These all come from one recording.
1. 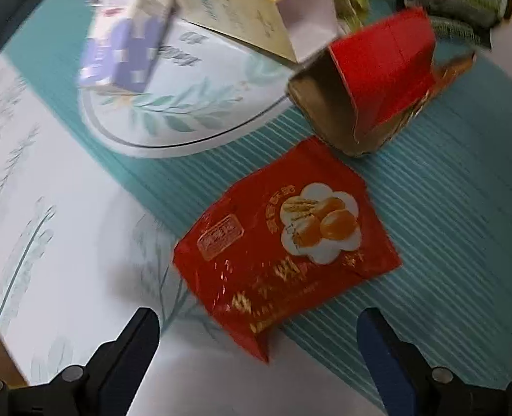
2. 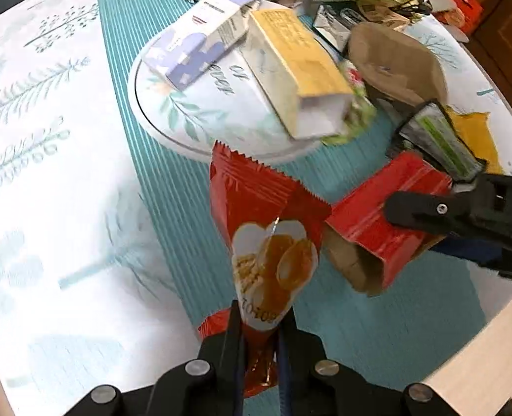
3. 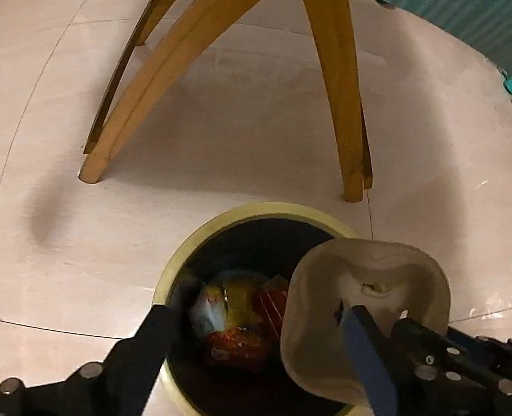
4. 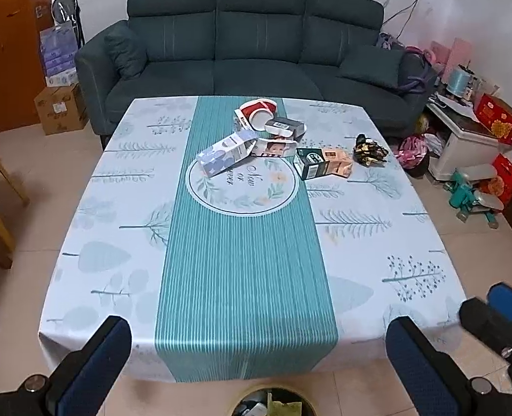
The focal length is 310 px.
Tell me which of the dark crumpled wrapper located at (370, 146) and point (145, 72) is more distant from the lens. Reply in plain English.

When the dark crumpled wrapper located at (370, 146) and point (145, 72) are compared by camera distance, the farther is point (145, 72).

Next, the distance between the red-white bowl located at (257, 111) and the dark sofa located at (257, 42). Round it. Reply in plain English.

A string stretched from the red-white bowl located at (257, 111) to the dark sofa located at (257, 42) would measure 1.43 meters.

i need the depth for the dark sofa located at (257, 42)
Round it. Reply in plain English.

The distance between the lens and the dark sofa located at (257, 42) is 1.78 meters.

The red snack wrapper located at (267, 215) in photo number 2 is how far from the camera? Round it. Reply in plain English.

Measured from the camera, the red snack wrapper located at (267, 215) in photo number 2 is 0.08 meters away.

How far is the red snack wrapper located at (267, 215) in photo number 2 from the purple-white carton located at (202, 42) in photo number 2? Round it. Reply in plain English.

From the red snack wrapper located at (267, 215) in photo number 2 to the purple-white carton located at (202, 42) in photo number 2 it is 0.19 meters.

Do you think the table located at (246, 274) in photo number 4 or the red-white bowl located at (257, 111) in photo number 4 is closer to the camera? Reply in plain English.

Between the table located at (246, 274) in photo number 4 and the red-white bowl located at (257, 111) in photo number 4, the lens is nearest to the table.

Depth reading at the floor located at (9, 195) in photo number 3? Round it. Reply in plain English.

The photo places the floor located at (9, 195) in photo number 3 at a depth of 0.46 meters.

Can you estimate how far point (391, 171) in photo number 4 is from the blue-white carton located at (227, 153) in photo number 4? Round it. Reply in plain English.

Going straight from the blue-white carton located at (227, 153) in photo number 4 to point (391, 171) in photo number 4 covers 0.35 meters.

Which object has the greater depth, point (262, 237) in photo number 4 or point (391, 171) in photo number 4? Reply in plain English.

Of point (262, 237) in photo number 4 and point (391, 171) in photo number 4, the camera is farther from point (391, 171) in photo number 4.

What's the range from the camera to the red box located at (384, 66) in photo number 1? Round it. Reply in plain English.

The camera's distance to the red box located at (384, 66) in photo number 1 comes out to 0.11 meters.

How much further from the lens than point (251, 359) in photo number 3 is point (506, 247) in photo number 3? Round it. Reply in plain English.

Relative to the camera, point (506, 247) in photo number 3 is deeper than point (251, 359) in photo number 3 by 0.25 meters.

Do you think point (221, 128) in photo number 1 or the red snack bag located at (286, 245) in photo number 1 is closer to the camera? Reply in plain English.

Of point (221, 128) in photo number 1 and the red snack bag located at (286, 245) in photo number 1, nearest the camera position is the red snack bag located at (286, 245) in photo number 1.

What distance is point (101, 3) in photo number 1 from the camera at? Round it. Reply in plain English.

In camera coordinates, point (101, 3) in photo number 1 has a depth of 0.15 meters.

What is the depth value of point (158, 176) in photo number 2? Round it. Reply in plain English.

In camera coordinates, point (158, 176) in photo number 2 has a depth of 0.22 meters.

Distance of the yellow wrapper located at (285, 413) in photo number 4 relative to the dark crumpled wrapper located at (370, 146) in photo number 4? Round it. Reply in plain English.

The estimated distance from the yellow wrapper located at (285, 413) in photo number 4 to the dark crumpled wrapper located at (370, 146) in photo number 4 is 0.71 meters.

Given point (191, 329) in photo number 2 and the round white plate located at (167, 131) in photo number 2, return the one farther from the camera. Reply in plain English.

Seen from the camera, of point (191, 329) in photo number 2 and the round white plate located at (167, 131) in photo number 2 the further one is the round white plate located at (167, 131) in photo number 2.

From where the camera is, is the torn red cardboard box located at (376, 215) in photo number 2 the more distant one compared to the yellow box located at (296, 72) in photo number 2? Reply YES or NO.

NO

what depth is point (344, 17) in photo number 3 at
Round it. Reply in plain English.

From the lens, point (344, 17) in photo number 3 is about 0.21 meters away.

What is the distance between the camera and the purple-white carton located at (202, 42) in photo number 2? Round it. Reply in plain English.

From where the picture was taken, the purple-white carton located at (202, 42) in photo number 2 is about 0.22 meters away.

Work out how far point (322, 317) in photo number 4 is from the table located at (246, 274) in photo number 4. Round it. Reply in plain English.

The table located at (246, 274) in photo number 4 lies at a distance from point (322, 317) in photo number 4 of about 0.12 meters.

